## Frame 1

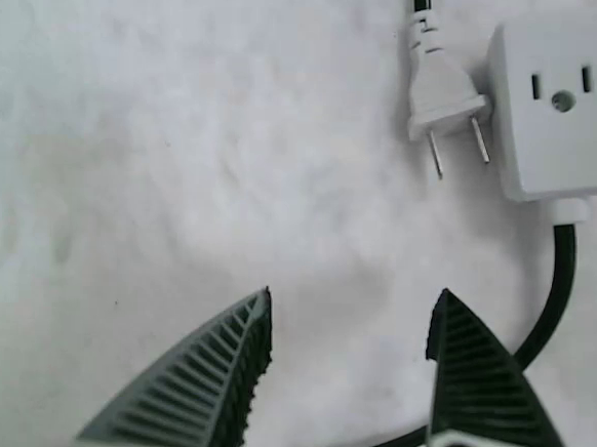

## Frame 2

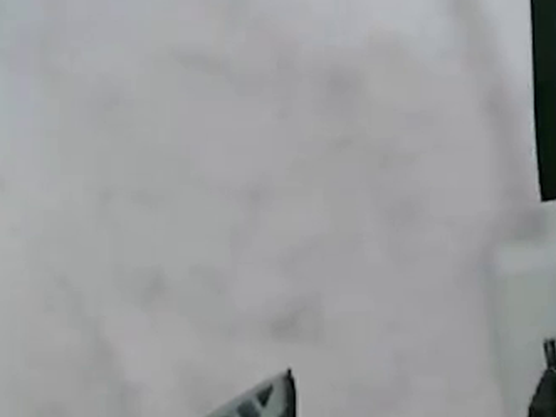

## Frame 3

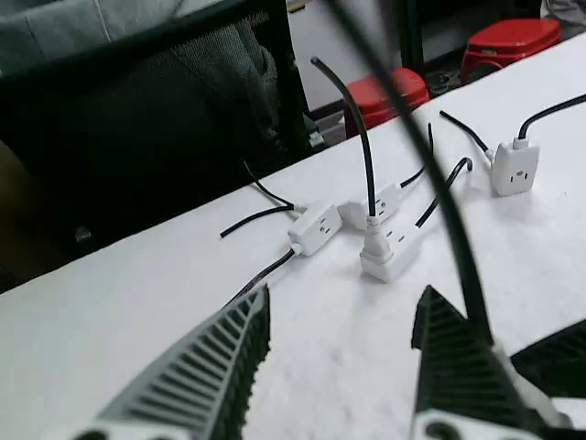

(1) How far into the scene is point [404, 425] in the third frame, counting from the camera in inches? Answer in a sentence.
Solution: Point [404, 425] in the third frame sits about 8.6 inches away.
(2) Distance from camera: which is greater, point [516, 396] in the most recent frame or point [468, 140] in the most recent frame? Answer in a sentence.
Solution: That would be point [468, 140] in the most recent frame.
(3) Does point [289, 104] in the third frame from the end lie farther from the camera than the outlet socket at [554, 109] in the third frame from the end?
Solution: Yes
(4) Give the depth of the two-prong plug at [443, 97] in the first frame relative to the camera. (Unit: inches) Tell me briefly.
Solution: Approximately 5.1 inches.
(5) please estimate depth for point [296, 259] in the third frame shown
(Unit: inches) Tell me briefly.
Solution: Depth: 12.7 inches.
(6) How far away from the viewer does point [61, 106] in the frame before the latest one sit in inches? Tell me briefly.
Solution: 5.6 inches.
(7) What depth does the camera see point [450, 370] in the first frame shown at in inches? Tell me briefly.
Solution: Estimated at 3.7 inches.
